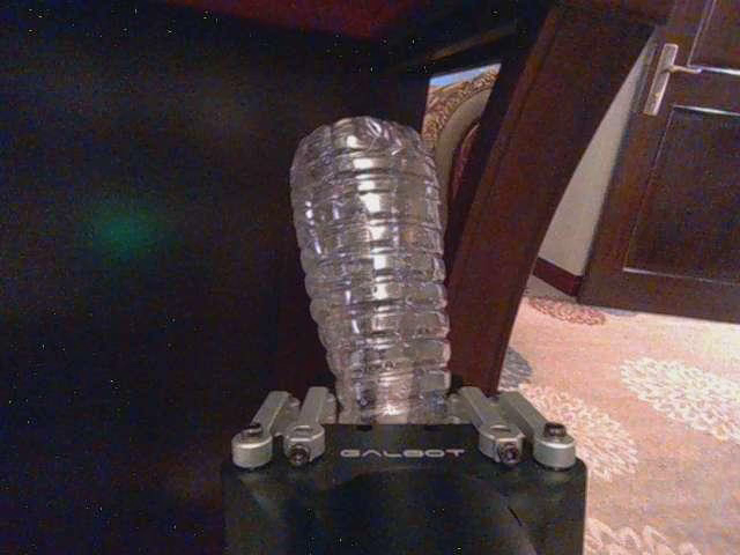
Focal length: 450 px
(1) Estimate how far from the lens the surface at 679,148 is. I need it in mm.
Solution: Approx. 1700 mm
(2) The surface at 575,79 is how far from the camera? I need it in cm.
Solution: Approx. 27.0 cm
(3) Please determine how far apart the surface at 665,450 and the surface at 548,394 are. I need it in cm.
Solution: Approx. 26.8 cm
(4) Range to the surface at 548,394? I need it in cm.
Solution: Approx. 115.8 cm
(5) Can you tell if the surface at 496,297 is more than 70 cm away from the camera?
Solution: No
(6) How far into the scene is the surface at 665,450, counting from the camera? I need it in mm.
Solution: Approx. 1002 mm
